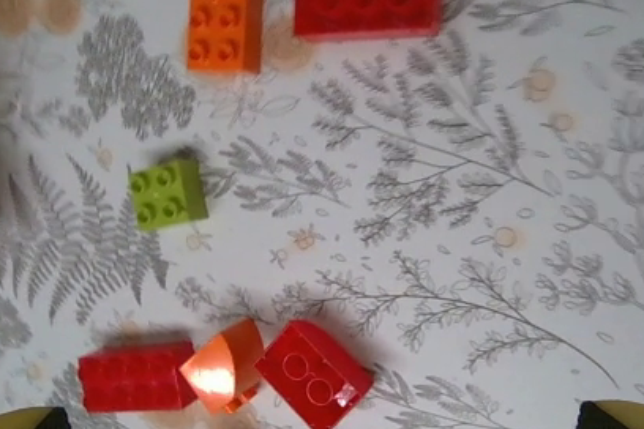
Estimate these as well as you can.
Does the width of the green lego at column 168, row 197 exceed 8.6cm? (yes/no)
no
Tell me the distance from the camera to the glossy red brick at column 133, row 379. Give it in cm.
32.6
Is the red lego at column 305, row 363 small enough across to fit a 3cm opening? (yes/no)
no
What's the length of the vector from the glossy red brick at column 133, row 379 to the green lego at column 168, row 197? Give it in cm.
10.0
